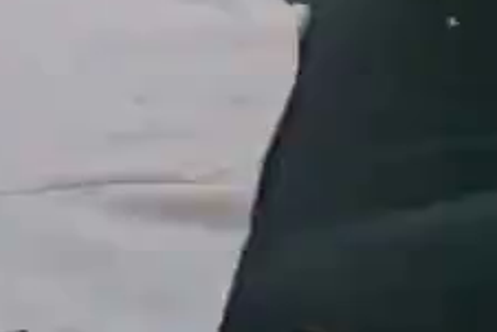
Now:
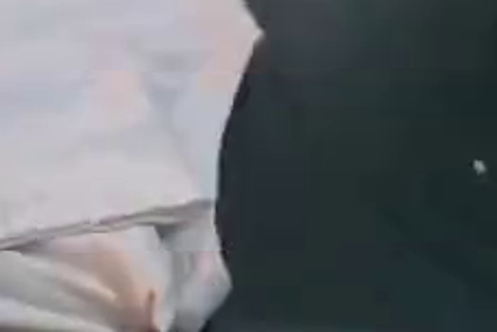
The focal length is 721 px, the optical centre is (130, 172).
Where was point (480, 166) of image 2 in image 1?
[452, 20]
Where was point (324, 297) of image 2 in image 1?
[365, 131]
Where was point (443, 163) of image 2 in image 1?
[427, 30]
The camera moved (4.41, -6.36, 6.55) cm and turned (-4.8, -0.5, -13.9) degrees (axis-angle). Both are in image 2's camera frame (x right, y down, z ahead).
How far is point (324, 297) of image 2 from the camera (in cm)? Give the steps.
In image 1: (365, 131)
Lens distortion: small
With the camera's turn undone = (365, 131) rotated by (4.8, 0.5, 13.9) degrees = (383, 130)
Parallax in y = 130 − 297 = -167 px
Pixels from centre = 130 − 172 = -42 px
Depth = (focal length × move down − pixels from centre × move ahead) ÷ parallax = (721 × (-6.36) − (-42) × 6.55) ÷ (-167) = (-4585.56 − (-275.1)) ÷ (-167) = -4310.46 ÷ (-167) = 25.8 cm
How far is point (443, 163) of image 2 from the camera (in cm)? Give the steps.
In image 1: (427, 30)
Lens distortion: small
With the camera's turn undone = (427, 30) rotated by (4.8, 0.5, 13.9) degrees = (472, 45)
Parallax in y = 45 − 163 = -118 px
Pixels from centre = 45 − 172 = -127 px
Depth = (focal length × move down − pixels from centre × move ahead) ÷ parallax = (721 × (-6.36) − (-127) × 6.55) ÷ (-118) = (-4585.56 − (-831.85)) ÷ (-118) = -3753.71 ÷ (-118) = 31.8 cm
